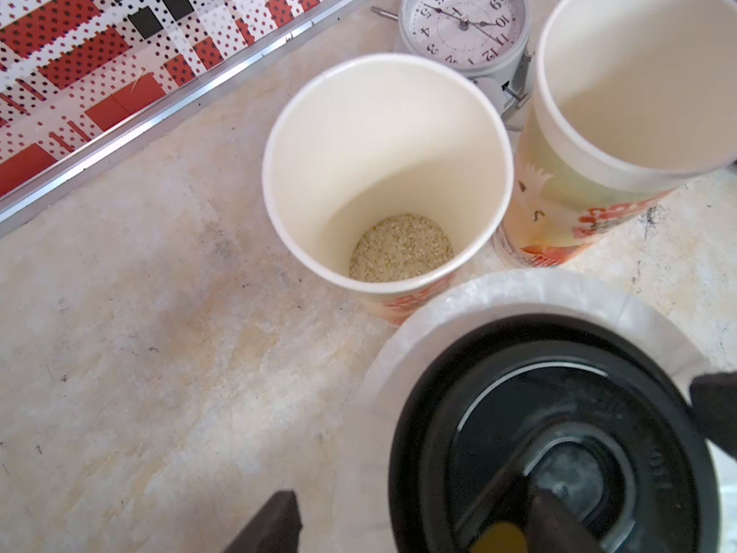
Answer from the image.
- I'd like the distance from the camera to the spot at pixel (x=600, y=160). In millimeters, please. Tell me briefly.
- I'd say 132 millimeters.
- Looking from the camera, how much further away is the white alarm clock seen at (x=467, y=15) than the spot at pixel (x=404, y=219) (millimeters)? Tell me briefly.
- By about 55 millimeters.
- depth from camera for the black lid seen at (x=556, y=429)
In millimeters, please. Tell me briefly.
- It's 92 millimeters away.
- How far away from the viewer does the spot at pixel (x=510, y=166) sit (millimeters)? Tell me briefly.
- Around 134 millimeters.
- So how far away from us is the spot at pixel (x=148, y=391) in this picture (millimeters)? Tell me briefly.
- Roughly 306 millimeters.
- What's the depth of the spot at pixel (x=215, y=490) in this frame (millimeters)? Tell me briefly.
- Maybe 281 millimeters.
